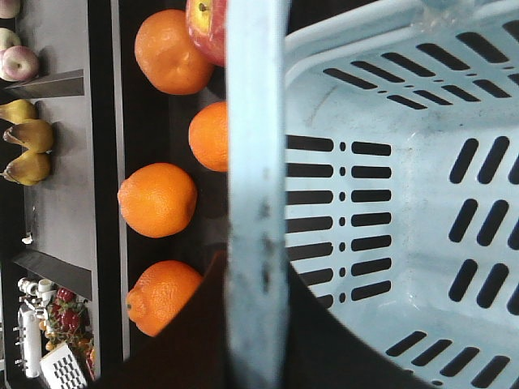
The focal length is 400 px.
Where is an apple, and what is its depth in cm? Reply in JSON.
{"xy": [20, 64], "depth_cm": 92.2}
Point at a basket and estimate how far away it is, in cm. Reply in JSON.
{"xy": [402, 92], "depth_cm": 24.7}
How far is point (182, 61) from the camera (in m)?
0.418
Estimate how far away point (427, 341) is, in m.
0.272
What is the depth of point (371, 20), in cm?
16.8
